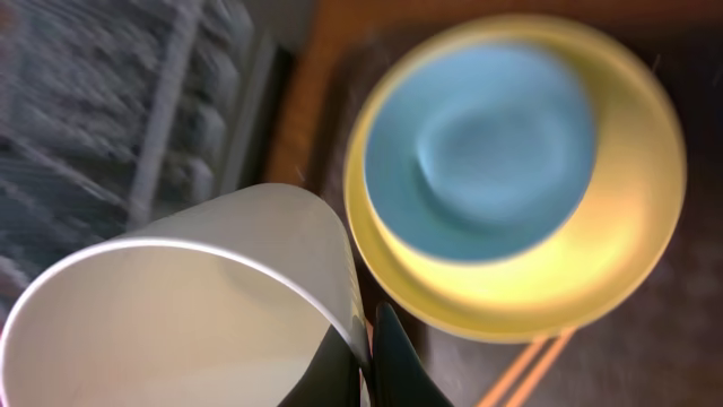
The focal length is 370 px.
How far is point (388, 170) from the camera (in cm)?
23.7
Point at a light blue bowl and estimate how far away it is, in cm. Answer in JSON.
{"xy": [480, 156], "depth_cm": 23.5}
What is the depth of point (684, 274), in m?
0.183
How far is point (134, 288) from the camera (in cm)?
11.3
